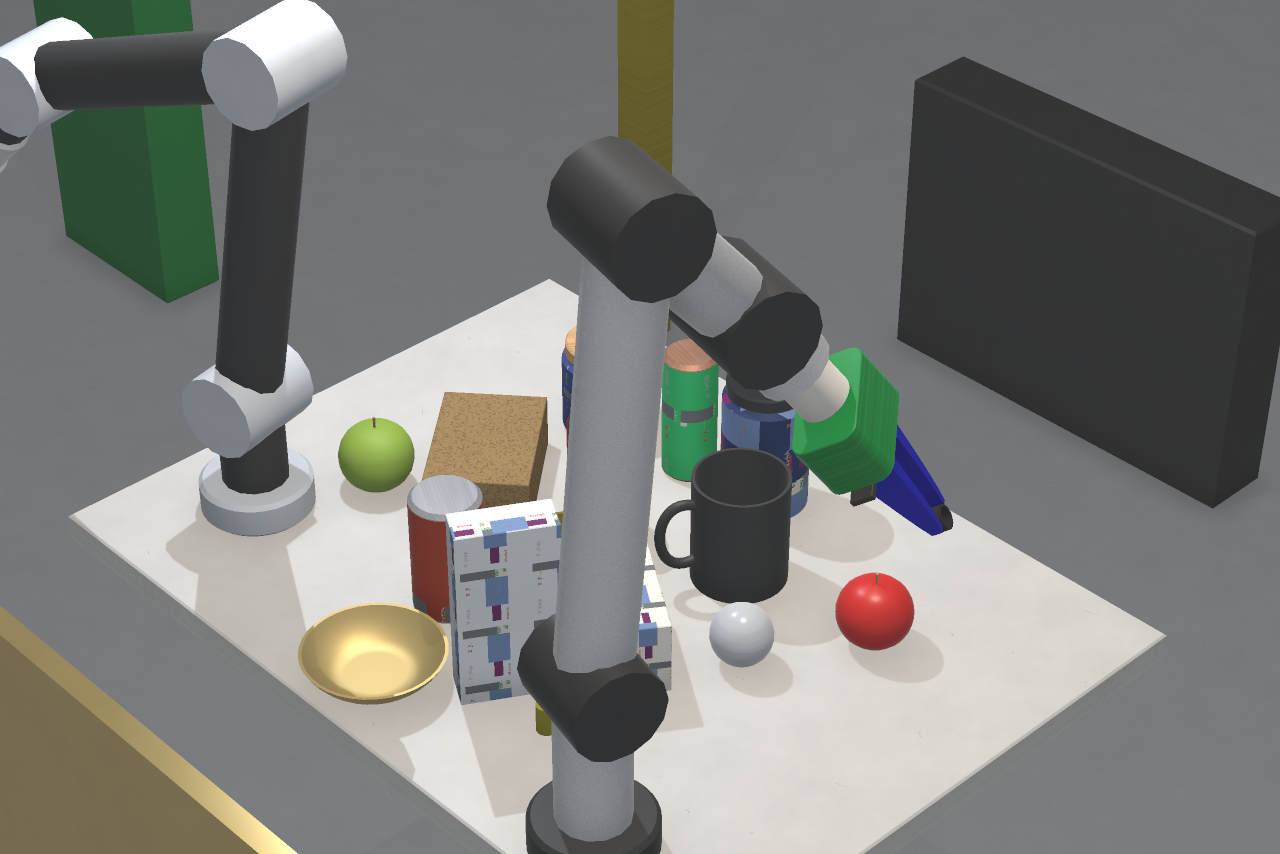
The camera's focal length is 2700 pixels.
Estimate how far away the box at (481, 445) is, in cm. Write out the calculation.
Real size ~ 10.7 cm
Opposite edges: (433, 436), (544, 458)
Size in the image = sqrt((544 - 433)**2 + (458 - 436)**2) = 113 px
Distance from the camera = focal length * real size / size in the image = 2700 * 10.7 / 113 = 255.7 cm
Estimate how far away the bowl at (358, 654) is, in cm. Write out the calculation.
Real size ~ 12.8 cm
Opposite edges: (298, 654), (447, 654)
Size in the image = 447 - 298 = 149 px
Distance from the camera = focal length * real size / size in the image = 2700 * 12.8 / 149 = 231.9 cm
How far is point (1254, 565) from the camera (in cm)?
345.9
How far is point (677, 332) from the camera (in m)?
3.90
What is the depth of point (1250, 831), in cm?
306.1
